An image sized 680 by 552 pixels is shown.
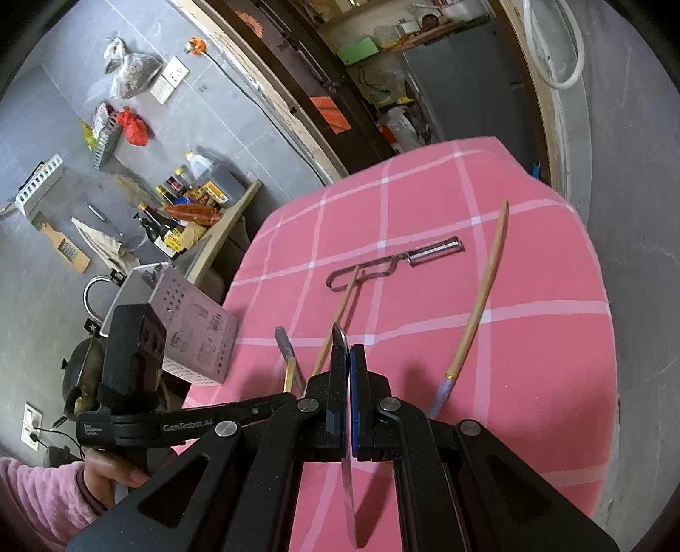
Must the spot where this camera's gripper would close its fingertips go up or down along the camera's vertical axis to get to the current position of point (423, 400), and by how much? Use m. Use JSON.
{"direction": "down", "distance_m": 0.038}

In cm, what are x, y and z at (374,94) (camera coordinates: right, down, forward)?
(24.1, -141.2, 154.0)

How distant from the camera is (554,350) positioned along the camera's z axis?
11.6 centimetres

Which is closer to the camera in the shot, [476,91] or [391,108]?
[476,91]

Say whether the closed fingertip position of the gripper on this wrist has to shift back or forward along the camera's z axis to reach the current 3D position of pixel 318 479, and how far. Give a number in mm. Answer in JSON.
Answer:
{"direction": "forward", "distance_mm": 31}

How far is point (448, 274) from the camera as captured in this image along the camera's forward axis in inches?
8.04

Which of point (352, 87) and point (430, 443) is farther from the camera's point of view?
point (352, 87)

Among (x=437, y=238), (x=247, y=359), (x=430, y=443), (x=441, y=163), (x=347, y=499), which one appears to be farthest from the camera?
(x=247, y=359)

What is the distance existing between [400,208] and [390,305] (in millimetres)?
121

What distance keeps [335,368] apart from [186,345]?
0.831 ft

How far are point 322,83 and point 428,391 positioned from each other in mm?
1545

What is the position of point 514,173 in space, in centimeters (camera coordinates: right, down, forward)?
(17.6, -11.5, 20.6)

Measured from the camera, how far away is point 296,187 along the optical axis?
81.7 cm

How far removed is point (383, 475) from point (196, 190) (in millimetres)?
1018

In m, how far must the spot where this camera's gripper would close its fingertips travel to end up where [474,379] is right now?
0.083

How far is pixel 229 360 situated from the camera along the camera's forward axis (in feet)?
1.054

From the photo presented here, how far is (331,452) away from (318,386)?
0.032 metres

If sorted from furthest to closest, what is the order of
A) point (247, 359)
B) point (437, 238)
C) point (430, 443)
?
point (247, 359) > point (437, 238) > point (430, 443)

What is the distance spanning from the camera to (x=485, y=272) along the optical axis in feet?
0.568

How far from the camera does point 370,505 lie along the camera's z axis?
0.422 ft

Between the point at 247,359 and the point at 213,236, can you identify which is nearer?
the point at 247,359

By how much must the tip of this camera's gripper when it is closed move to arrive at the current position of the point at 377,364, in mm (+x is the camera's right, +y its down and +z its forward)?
(27, 24, 67)

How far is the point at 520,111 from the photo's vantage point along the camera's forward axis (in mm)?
682

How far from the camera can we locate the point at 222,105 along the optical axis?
1.924 feet

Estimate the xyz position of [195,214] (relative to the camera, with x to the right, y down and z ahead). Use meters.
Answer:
(-0.475, -0.235, 0.737)

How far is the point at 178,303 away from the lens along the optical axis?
0.277m

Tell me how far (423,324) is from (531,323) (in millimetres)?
83
